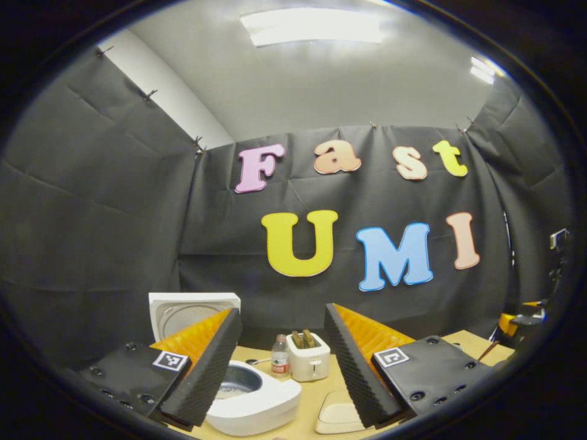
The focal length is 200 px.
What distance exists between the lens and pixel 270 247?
913 mm

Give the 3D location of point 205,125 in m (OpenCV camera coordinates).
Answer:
(-1.250, -1.559, 2.304)

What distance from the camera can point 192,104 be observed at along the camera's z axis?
1.950 metres

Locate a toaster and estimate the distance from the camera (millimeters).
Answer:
[309,357], 488 millimeters

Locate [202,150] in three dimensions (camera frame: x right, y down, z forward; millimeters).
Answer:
(-753, -668, 1404)

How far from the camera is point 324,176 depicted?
100.3 centimetres

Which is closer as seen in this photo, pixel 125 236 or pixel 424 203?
pixel 125 236

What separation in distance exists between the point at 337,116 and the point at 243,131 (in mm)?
1546

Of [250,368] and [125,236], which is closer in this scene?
[250,368]

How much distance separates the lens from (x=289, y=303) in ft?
2.666

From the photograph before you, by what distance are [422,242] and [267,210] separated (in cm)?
79.1

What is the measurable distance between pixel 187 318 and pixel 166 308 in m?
0.070

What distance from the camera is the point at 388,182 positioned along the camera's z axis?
908mm

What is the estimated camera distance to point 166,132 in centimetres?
93.5

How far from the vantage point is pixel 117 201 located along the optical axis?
1.997 ft

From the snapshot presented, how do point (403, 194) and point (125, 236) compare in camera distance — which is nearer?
point (125, 236)

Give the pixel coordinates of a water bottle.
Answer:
(279,363)

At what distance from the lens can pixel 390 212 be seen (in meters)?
0.851

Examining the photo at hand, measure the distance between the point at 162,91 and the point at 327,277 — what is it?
252.5cm

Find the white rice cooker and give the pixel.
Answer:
(256, 404)
